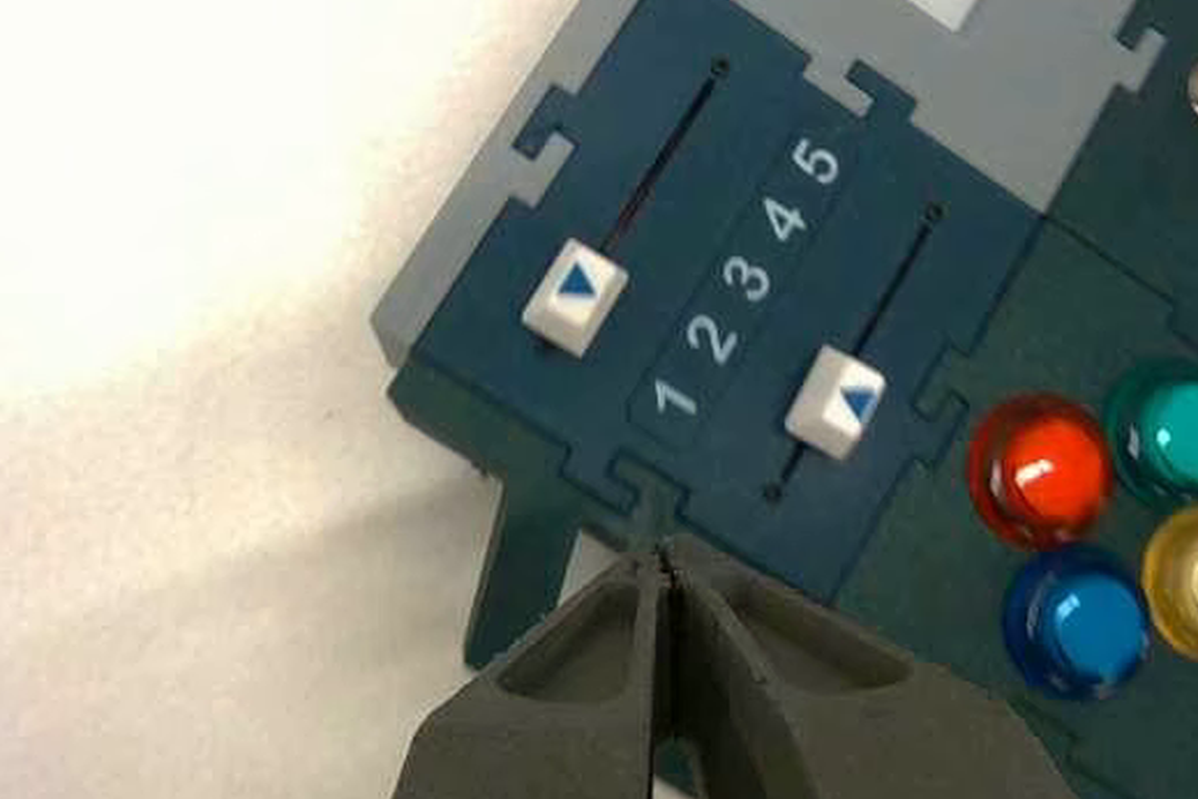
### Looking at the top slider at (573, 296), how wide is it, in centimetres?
1.4 cm

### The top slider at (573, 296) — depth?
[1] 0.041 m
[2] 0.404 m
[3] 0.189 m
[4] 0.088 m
[3] 0.189 m

